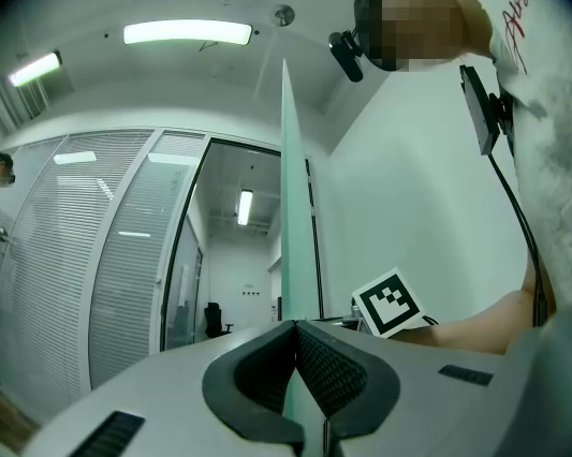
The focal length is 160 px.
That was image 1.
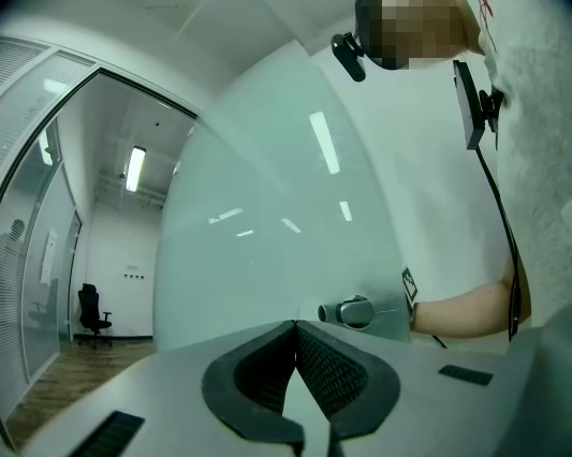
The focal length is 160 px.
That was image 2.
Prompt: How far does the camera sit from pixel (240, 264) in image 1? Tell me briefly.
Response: Roughly 4.17 metres.

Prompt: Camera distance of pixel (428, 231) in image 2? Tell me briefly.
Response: Roughly 0.30 metres from the viewpoint.

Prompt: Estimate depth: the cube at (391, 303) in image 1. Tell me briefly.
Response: It's about 0.15 metres away.

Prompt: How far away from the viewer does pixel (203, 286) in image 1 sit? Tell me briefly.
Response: 3.60 metres, roughly.

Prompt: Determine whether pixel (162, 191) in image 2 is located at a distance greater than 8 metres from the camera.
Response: No

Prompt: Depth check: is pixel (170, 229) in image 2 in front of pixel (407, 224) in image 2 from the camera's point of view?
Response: No

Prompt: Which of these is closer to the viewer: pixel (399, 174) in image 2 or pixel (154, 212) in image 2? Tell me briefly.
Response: The closer one is pixel (399, 174) in image 2.

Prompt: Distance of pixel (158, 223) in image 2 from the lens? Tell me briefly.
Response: 3.42 metres, roughly.

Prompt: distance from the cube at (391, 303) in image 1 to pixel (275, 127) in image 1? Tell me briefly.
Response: My estimate is 1.79 metres.

